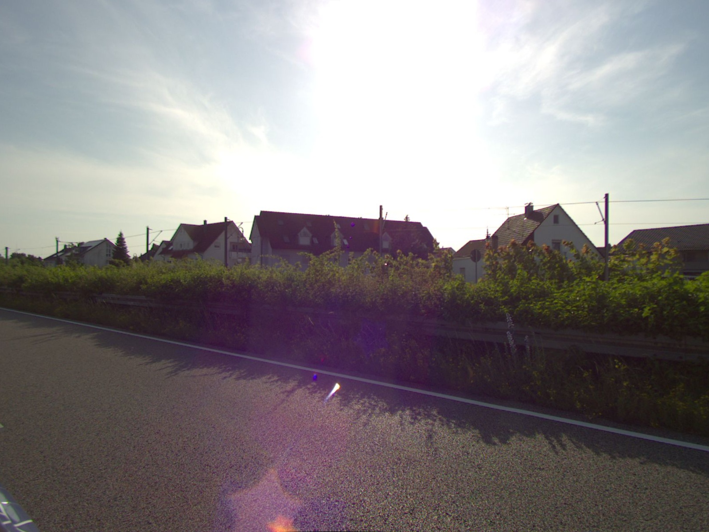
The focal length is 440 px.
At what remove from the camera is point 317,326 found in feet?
26.4

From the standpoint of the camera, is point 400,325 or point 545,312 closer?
point 545,312

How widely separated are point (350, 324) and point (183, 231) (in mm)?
77143

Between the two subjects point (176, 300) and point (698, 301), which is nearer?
point (698, 301)

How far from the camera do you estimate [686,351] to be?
4.67 metres

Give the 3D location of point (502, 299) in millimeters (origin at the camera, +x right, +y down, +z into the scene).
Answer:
(2050, 447, 6224)

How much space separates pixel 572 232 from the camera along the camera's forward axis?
1707 inches

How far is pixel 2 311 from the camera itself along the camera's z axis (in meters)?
17.6

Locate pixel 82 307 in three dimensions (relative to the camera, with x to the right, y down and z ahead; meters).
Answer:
(-8.64, 1.30, 13.73)

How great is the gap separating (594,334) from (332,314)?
404 cm

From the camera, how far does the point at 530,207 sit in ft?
154

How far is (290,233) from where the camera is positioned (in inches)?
2529

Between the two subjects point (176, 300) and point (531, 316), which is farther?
point (176, 300)

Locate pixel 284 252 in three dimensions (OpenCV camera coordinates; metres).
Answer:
(-9.84, -1.77, 61.86)

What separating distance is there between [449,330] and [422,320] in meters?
0.45

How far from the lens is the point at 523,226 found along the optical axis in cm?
4599

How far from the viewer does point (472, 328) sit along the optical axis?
6157 millimetres

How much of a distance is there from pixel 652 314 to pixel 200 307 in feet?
29.0

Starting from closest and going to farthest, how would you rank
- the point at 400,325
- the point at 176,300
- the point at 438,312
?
the point at 438,312, the point at 400,325, the point at 176,300

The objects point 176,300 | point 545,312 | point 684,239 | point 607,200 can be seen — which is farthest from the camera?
point 684,239

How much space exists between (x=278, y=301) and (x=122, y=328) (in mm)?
5591

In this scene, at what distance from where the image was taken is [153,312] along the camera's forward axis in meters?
11.8

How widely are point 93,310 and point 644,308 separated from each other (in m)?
14.2
